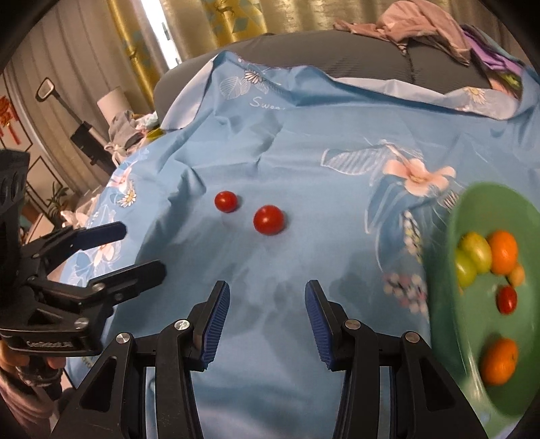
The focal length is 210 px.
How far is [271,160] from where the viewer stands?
25.9cm

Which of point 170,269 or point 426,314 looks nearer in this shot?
point 426,314

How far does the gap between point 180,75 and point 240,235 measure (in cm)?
57.4

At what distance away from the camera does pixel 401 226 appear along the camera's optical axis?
0.515 ft

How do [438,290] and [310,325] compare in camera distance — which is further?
[310,325]

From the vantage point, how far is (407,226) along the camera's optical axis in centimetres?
15.0

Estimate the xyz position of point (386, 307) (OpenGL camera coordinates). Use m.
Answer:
(0.087, -0.056, -0.129)

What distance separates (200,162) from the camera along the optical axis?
310 mm

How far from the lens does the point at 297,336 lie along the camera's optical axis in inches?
5.98

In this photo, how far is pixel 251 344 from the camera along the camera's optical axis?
0.156m

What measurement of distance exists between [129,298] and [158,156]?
39.4 cm

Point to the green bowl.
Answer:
(452, 304)

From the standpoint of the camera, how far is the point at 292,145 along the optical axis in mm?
290

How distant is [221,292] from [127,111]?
0.814 m

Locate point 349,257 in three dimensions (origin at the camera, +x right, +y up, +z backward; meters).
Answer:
(0.076, -0.024, -0.184)

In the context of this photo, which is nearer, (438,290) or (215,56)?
(438,290)

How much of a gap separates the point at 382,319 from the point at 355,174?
17.0cm

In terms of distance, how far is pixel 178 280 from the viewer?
21.2 centimetres
